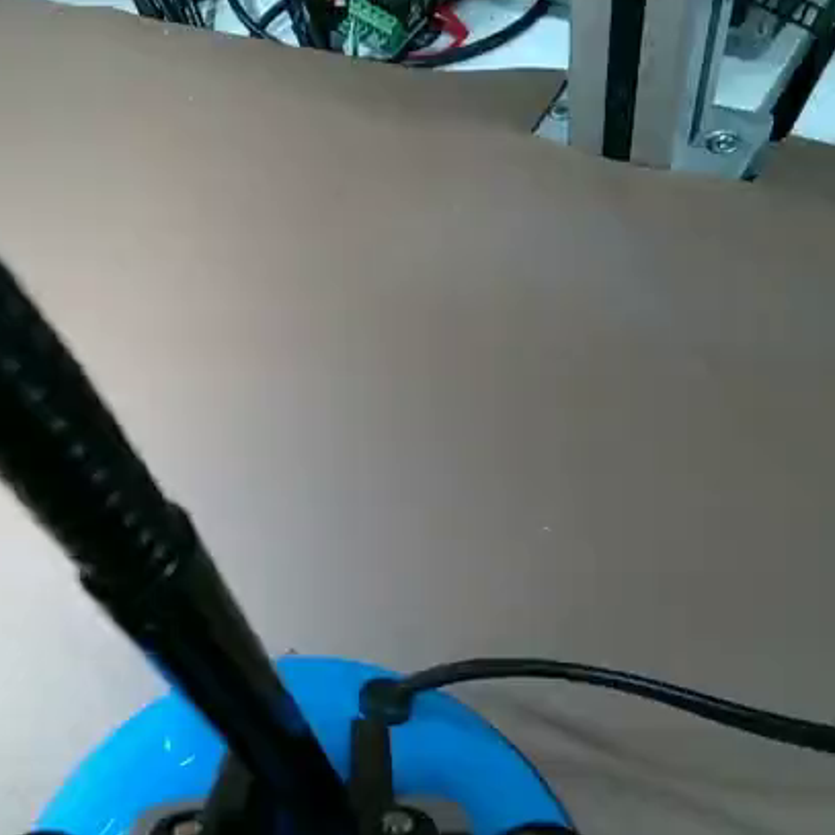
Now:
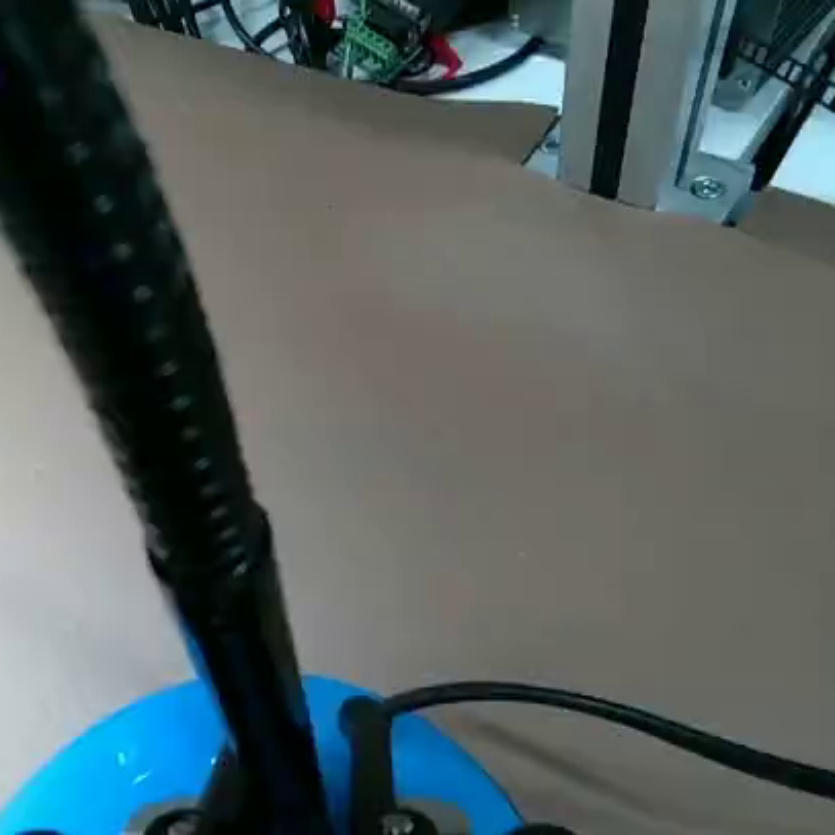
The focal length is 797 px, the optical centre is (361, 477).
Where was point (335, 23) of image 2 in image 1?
[338, 1]
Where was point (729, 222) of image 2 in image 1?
[748, 176]
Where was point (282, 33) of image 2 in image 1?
[285, 15]
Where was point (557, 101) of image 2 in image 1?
[563, 64]
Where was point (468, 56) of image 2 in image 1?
[475, 24]
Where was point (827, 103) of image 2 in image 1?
out of view
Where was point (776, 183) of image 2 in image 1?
[796, 132]
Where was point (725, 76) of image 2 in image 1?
[737, 25]
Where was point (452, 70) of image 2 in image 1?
[459, 40]
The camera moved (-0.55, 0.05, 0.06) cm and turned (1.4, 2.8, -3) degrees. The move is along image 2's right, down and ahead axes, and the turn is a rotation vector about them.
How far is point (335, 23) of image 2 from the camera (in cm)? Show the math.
In image 1: (338, 1)
Lens distortion: small
With the camera's turn undone = (338, 1) rotated by (-1.4, -2.8, 3) degrees = (324, 25)
Shift in x = 324 - 335 = -11 px
Pixels from centre = 324 - 361 = -37 px
Depth = (focal length · move right - pixels from centre · move ahead) / shift = (797 · (-0.55) - (-37) · 0.06) / (-11) = (-438.35 - (-2.22)) / (-11) = -436.13 / (-11) = 39.6 cm
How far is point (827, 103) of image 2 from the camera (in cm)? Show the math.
In image 1: out of view, so can't triangulate
Estimated depth ≈ 25.4 cm
